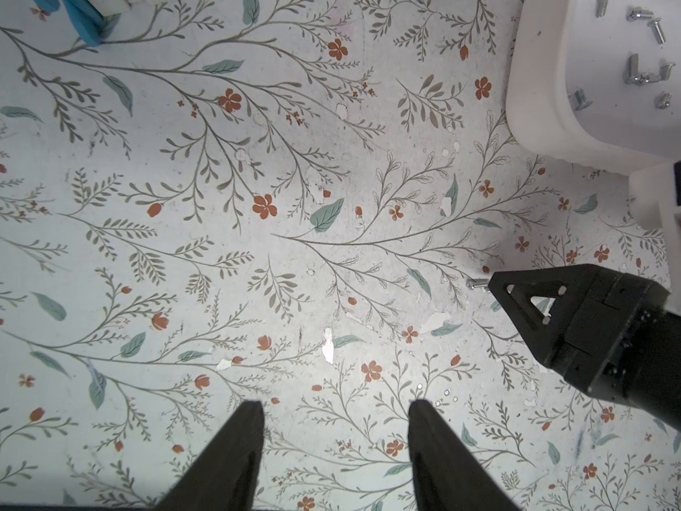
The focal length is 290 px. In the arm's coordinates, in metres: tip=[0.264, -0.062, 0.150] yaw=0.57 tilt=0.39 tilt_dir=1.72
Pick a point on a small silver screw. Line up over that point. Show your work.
Small silver screw: pixel (639, 15)
Where the gripper would land: (312, 298)
Error right in the picture ≈ 0.285 m
Error up in the picture ≈ 0.224 m
Picture right, in the arm's axes = (cos(yaw), sin(yaw)) = (cos(0.57), sin(0.57)) = (0.842, 0.540)
Picture up, in the arm's axes = (-sin(yaw), cos(yaw)) = (-0.540, 0.842)
Move = error right * picture right + error up * picture up = 0.285 * (0.842, 0.540) + 0.224 * (-0.540, 0.842) = (0.119, 0.343) m
Target = tip + move = (0.264, -0.062) + (0.119, 0.343) = (0.383, 0.281) m
Distance to move = sqrt(0.119^2 + 0.343^2) = 0.363 m
Lined up to begin with (within 0.02 m)? 0.363 >= 0.02, so no
